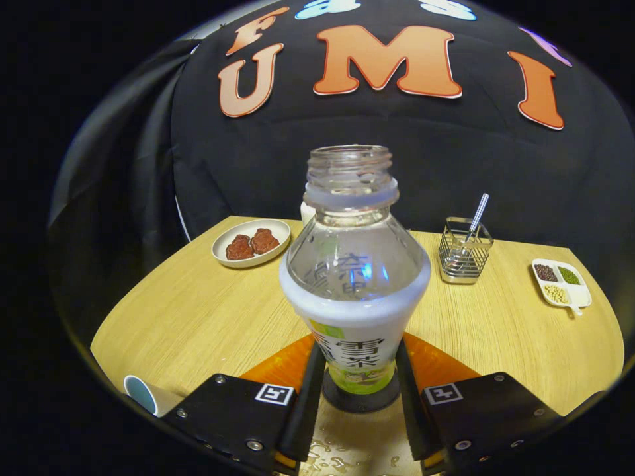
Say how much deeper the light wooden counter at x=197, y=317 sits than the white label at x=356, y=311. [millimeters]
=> 239mm
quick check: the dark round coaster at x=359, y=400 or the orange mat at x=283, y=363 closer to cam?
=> the orange mat
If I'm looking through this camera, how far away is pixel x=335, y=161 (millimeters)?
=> 65mm
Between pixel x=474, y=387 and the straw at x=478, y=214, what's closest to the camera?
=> pixel x=474, y=387
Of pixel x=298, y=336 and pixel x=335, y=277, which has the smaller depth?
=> pixel x=335, y=277
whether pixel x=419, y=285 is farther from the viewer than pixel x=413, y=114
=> no
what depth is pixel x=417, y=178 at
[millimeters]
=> 448mm
